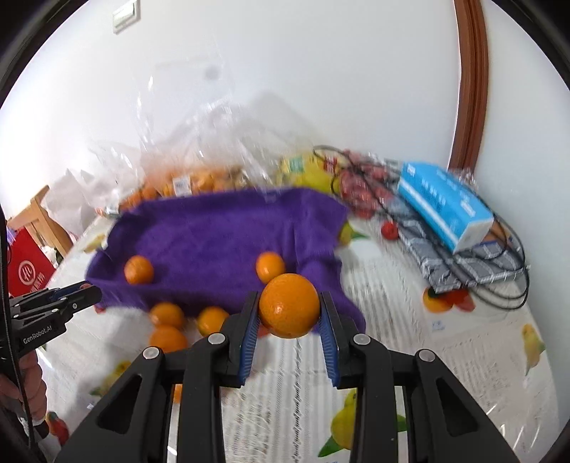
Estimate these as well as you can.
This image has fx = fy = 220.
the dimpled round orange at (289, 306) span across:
1.2in.
